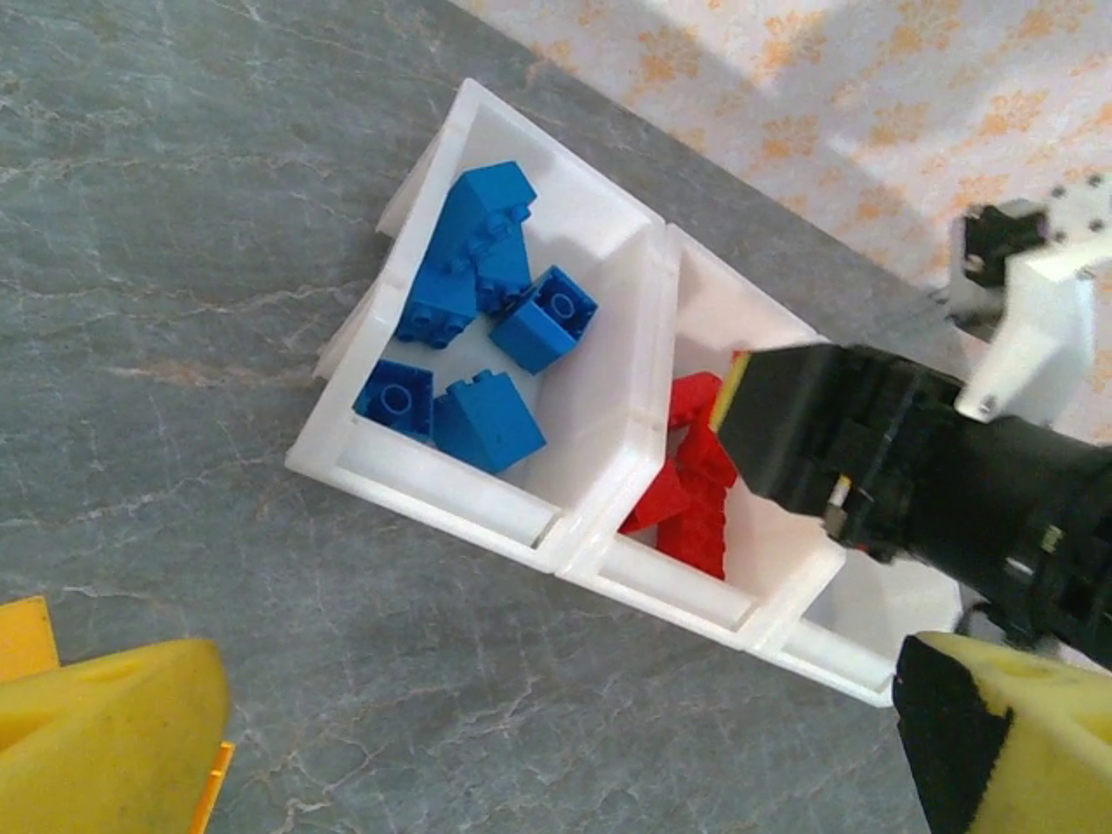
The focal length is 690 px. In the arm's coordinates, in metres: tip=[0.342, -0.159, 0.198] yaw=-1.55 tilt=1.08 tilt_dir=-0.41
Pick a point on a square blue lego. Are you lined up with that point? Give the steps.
Square blue lego: at (489, 430)
Spot straight below the gripper: (222, 731)
Offset right in the picture ≈ 0.075 m
Offset up in the picture ≈ 0.118 m
Picture right, in the arm's axes = (cos(yaw), sin(yaw)) = (cos(-1.55), sin(-1.55)) = (0.021, -1.000)
Picture up, in the arm's axes = (-sin(yaw), cos(yaw)) = (1.000, 0.021)
Move = offset right × picture right + offset up × picture up = 0.075 × (0.021, -1.000) + 0.118 × (1.000, 0.021) = (0.120, -0.073) m
Goal = tip + move = (0.342, -0.159) + (0.120, -0.073) = (0.462, -0.232) m
Length of the move = √(0.120² + (-0.073)²) = 0.140 m
Lined up (within 0.02 m)? 0.140 ≥ 0.02, so no
